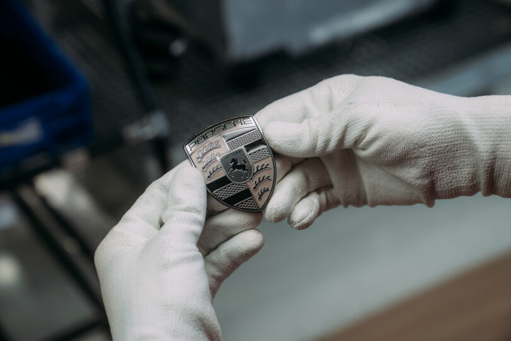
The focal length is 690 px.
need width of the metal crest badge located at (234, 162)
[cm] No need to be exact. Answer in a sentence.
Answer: A grasp on the metal crest badge located at (234, 162) requires a jaw opening of about 5 centimeters.
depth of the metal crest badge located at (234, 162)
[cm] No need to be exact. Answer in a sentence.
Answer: The camera sees the metal crest badge located at (234, 162) at a depth of 43 centimeters.
